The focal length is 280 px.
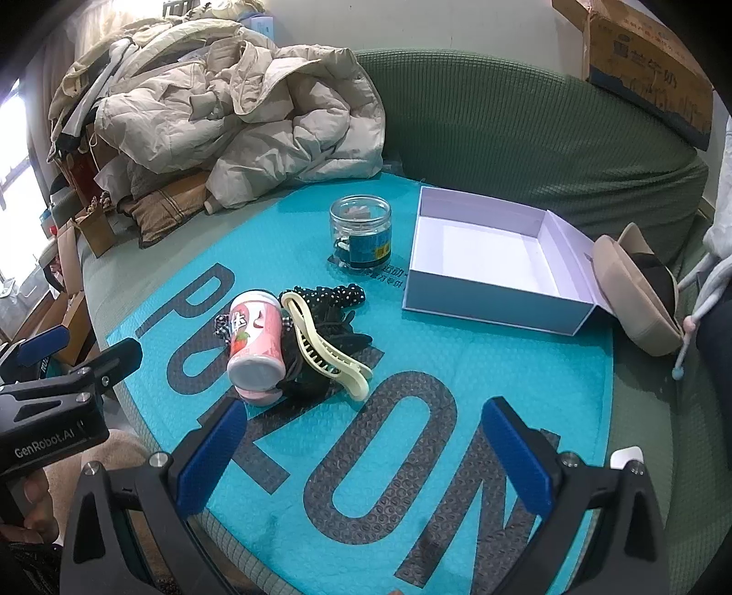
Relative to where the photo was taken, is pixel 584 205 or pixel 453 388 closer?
pixel 453 388

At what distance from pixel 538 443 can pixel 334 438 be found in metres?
0.187

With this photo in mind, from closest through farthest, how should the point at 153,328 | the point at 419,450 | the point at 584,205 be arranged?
the point at 419,450
the point at 153,328
the point at 584,205

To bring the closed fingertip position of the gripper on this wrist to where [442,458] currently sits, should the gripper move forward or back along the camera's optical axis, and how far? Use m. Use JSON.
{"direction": "forward", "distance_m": 0.080}

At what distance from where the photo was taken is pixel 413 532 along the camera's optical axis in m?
0.167

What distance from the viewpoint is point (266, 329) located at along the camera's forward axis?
231 mm

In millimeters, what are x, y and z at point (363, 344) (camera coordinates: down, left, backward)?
(27, 0, -284)

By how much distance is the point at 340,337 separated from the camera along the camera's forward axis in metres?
0.266

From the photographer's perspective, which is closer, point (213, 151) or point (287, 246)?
point (287, 246)

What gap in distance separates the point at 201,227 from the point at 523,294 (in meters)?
0.593

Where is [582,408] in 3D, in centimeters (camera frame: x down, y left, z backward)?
(9.5, -22.9, -21.7)

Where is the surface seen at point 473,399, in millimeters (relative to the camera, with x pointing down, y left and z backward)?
(77, -103, -243)

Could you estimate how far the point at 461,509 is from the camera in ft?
0.579

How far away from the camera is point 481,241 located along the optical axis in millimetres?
402

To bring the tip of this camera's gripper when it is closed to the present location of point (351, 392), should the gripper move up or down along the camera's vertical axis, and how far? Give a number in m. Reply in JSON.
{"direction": "down", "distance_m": 0.028}

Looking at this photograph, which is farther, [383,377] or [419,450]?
[383,377]

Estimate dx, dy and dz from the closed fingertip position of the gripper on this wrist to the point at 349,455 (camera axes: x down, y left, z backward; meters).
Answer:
(0.079, 0.013, -0.087)

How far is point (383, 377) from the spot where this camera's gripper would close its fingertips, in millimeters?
139

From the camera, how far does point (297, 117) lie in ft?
1.679

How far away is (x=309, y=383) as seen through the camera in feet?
0.811

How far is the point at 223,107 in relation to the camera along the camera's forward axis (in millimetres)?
437

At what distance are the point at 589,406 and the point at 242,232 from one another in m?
0.571

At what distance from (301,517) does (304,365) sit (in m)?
0.129

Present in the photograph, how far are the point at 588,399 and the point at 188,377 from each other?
0.440 metres

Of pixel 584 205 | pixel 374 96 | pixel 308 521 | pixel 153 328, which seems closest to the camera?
pixel 308 521

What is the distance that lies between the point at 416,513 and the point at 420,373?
0.132 metres

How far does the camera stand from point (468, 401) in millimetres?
243
